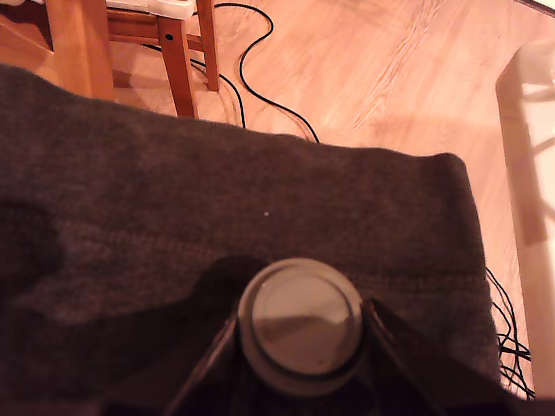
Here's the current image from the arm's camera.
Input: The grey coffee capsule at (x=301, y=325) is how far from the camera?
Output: About 11.3 centimetres
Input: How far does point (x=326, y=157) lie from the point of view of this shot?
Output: About 19.4 centimetres
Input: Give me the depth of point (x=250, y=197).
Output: About 17.6 centimetres
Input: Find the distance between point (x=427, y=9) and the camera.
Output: About 152.1 centimetres
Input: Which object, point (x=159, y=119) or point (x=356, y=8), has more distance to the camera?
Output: Point (x=356, y=8)
